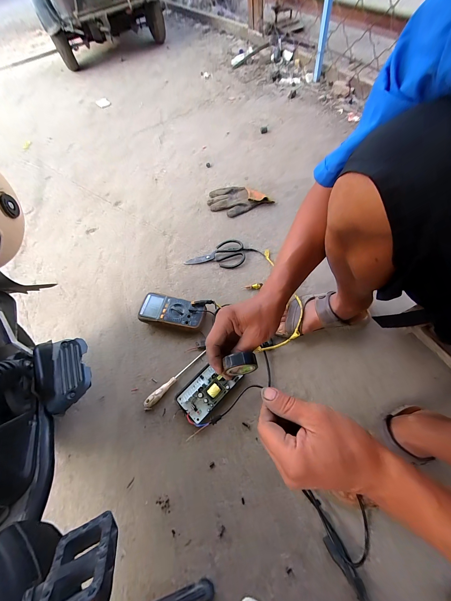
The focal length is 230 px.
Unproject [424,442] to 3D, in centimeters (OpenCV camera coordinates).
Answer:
(32.8, 23.3, 38.5)

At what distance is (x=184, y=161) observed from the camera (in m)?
1.069

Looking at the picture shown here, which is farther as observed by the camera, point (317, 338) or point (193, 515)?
point (317, 338)

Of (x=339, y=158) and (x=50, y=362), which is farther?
(x=50, y=362)

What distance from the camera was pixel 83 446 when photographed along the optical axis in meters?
0.559

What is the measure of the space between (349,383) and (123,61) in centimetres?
194.5

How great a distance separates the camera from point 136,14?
1092 millimetres

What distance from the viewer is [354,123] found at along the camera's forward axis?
99.1 cm

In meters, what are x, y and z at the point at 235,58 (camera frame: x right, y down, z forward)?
(0.052, -1.312, 1.270)

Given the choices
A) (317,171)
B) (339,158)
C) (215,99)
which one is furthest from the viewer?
(215,99)

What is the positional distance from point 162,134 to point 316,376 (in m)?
1.309

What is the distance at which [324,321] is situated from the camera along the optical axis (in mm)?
584

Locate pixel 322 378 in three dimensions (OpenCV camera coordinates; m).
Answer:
(0.238, 0.191, 0.573)

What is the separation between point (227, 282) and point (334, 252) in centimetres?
44.4

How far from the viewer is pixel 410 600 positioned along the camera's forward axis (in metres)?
0.393

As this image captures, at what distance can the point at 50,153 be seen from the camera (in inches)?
47.45

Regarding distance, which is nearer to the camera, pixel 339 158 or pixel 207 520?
pixel 339 158

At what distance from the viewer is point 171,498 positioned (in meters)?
0.499

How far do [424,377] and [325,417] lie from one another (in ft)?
1.597

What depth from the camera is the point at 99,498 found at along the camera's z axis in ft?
1.676

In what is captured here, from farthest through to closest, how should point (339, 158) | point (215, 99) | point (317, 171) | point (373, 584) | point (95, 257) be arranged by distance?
1. point (215, 99)
2. point (95, 257)
3. point (373, 584)
4. point (317, 171)
5. point (339, 158)

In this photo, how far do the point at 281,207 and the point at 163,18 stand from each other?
132.1 cm

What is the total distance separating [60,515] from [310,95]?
175.7cm
